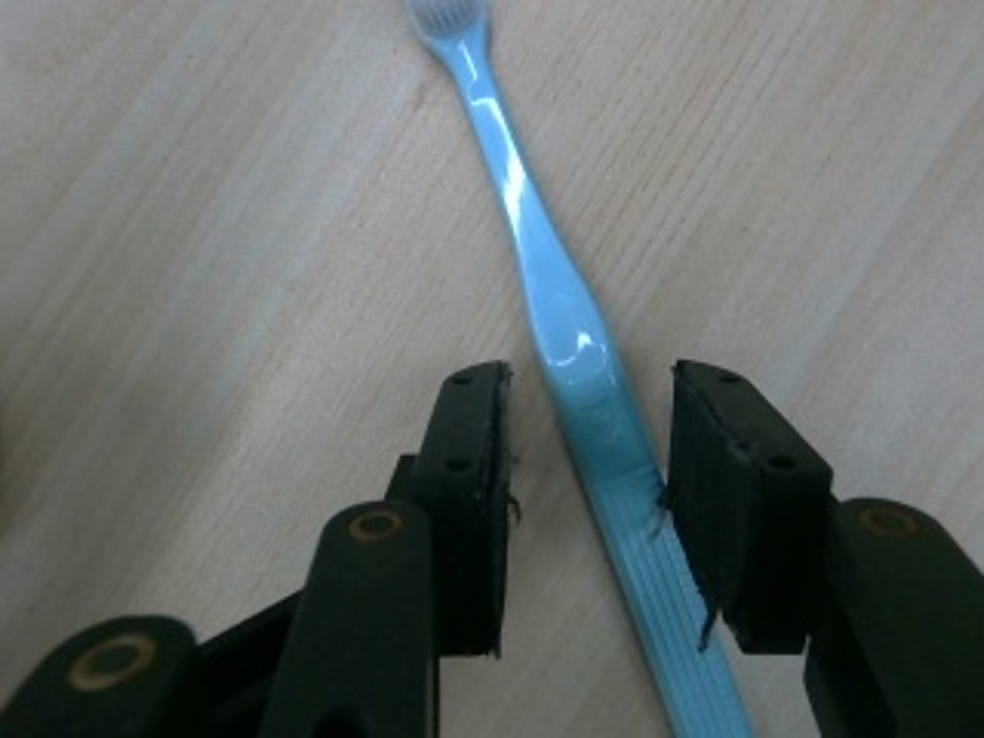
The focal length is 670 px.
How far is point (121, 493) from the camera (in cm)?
11.3
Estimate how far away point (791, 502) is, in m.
0.066
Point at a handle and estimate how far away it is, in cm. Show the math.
Location: (564, 309)
Opposite edges: (557, 399), (627, 373)
Size in the image = sqrt((627 - 557)^2 + (399 - 373)^2) = 75 px
Real size: about 1.1 cm
Depth = focal length * real size / size in the image = 670 * 1.1 / 75 = 9.8 cm
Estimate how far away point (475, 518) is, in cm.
6.8
